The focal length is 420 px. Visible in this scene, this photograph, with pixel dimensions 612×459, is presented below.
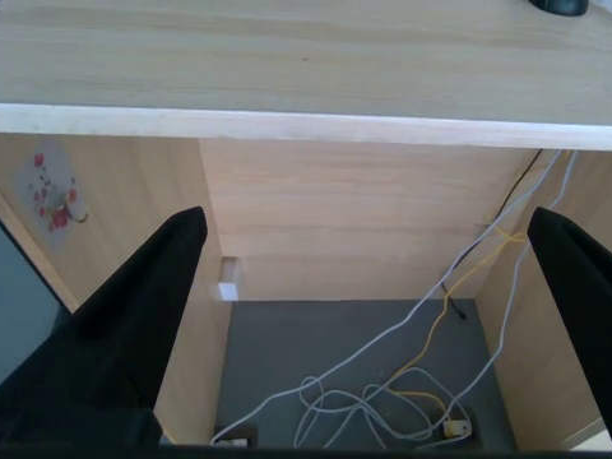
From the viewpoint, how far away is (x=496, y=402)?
3.535 feet

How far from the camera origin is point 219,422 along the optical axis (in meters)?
1.045

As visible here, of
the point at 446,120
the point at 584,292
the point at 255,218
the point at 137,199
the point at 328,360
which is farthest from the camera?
the point at 328,360

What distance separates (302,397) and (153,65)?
3.221 feet

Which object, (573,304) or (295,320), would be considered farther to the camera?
(295,320)

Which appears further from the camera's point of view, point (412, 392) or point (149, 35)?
point (412, 392)

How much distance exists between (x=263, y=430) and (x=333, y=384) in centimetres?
20.7

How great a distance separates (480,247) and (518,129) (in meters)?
0.924

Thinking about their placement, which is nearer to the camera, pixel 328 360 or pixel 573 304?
pixel 573 304

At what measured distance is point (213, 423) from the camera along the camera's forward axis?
1.022 metres

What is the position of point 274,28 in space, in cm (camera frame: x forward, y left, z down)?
(31.0, 2.2, -14.5)

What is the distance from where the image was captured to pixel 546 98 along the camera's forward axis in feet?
0.821

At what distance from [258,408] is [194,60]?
972mm

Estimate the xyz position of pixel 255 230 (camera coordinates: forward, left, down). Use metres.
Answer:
(1.034, 0.119, 0.002)

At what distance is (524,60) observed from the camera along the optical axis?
0.959 ft

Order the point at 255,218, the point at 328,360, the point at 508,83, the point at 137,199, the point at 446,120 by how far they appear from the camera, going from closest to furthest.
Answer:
the point at 446,120 → the point at 508,83 → the point at 137,199 → the point at 255,218 → the point at 328,360

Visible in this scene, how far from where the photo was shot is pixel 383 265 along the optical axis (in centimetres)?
114.8

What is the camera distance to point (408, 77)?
26.1 centimetres

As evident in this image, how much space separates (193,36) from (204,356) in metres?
0.759

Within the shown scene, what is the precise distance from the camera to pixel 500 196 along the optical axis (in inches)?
37.84

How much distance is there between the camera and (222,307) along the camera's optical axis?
3.602 ft

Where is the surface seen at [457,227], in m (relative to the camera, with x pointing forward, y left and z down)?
(1.036, -0.379, -0.005)

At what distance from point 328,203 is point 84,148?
24.02 inches
